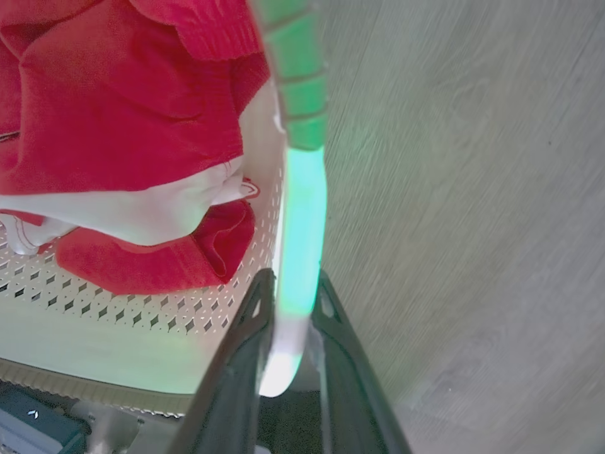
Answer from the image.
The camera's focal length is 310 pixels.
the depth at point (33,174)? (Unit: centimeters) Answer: Approx. 13.7 cm.
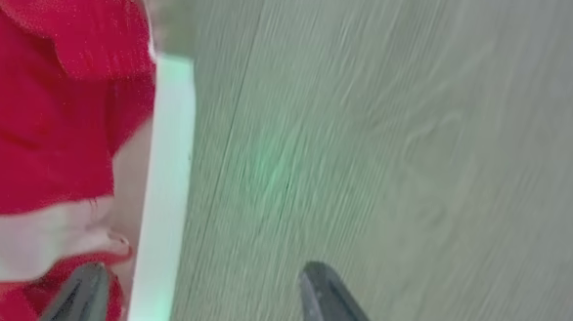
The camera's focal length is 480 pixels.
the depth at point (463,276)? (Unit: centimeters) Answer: Approx. 30.3 cm.
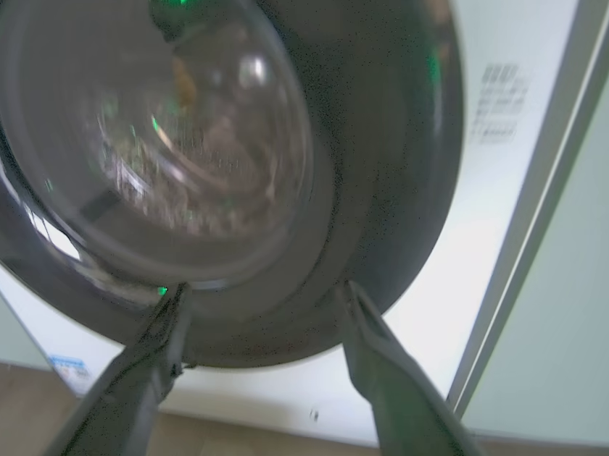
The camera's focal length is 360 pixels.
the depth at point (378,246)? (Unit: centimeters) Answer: Approx. 29.8 cm.
